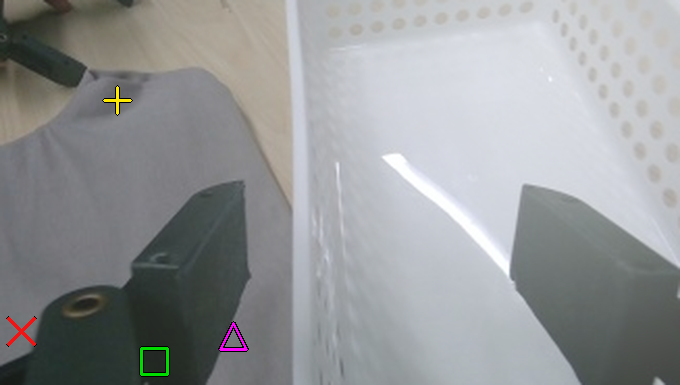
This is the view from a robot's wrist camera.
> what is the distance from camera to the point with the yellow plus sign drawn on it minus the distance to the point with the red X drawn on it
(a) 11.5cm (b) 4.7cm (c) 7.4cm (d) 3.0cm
b
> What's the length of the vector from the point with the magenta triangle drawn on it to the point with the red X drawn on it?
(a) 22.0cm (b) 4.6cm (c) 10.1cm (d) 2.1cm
c
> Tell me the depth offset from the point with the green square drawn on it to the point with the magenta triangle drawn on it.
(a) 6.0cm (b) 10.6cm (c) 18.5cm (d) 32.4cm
b
